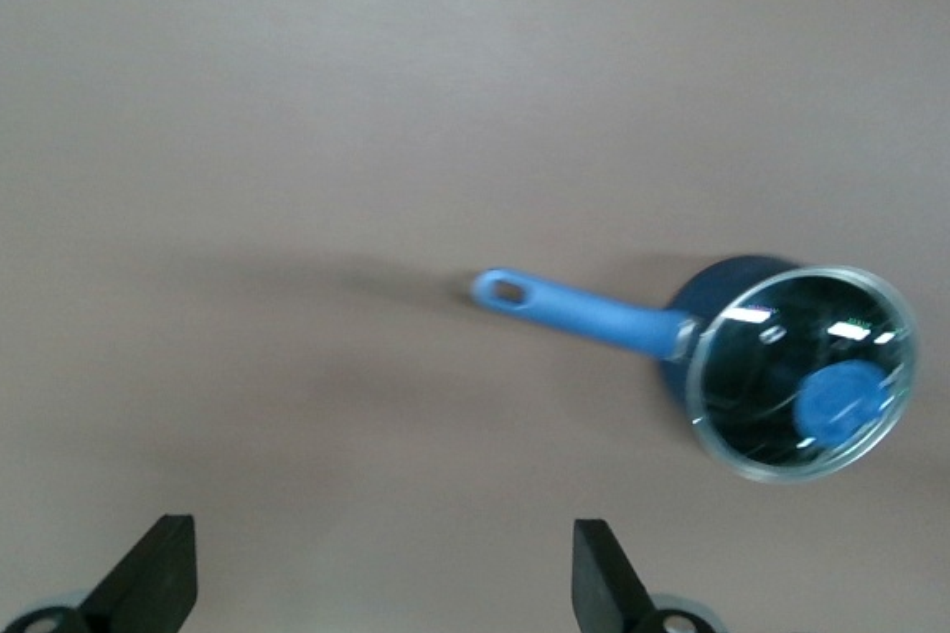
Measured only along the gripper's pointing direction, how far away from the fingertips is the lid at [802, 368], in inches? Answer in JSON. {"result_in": 12.0}
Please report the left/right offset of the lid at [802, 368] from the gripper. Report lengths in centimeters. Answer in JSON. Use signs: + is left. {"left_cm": -28.7}
